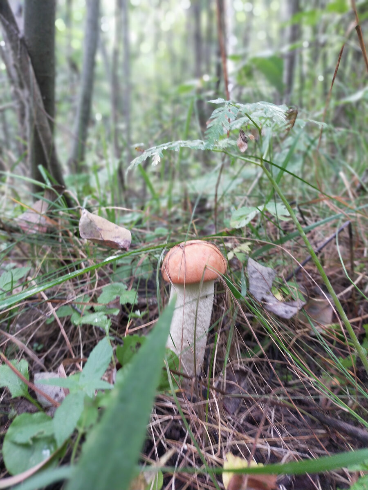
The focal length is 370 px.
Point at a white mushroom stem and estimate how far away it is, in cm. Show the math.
Position in the image: (191, 323)
Edges: (187, 373), (194, 283)
Size in the image = sqrt((194 - 187)^2 + (373 - 283)^2) = 90 px
True size: about 9.0 cm
Distance from the camera = focal length * true size / size in the image = 370 * 9.0 / 90 = 37.0 cm
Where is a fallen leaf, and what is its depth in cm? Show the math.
Position in the image: (265, 293)
Edges: (247, 259), (291, 316)
Size in the image = sqrt((291 - 247)^2 + (316 - 259)^2) = 72 px
True size: about 7.4 cm
Distance from the camera = focal length * true size / size in the image = 370 * 7.4 / 72 = 38.0 cm
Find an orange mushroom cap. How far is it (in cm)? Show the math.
Position in the image: (193, 262)
Edges: (161, 268), (224, 257)
Size in the image = sqrt((224 - 161)^2 + (268 - 257)^2) = 64 px
True size: about 5.9 cm
Distance from the camera = focal length * true size / size in the image = 370 * 5.9 / 64 = 34.1 cm
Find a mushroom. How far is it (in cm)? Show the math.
Position in the image: (191, 298)
Edges: (188, 374), (196, 240)
Size in the image = sqrt((196 - 188)^2 + (374 - 240)^2) = 134 px
True size: about 13.0 cm
Distance from the camera = focal length * true size / size in the image = 370 * 13.0 / 134 = 35.9 cm
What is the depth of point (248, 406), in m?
0.340
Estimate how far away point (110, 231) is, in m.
0.384
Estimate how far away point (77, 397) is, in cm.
26.0
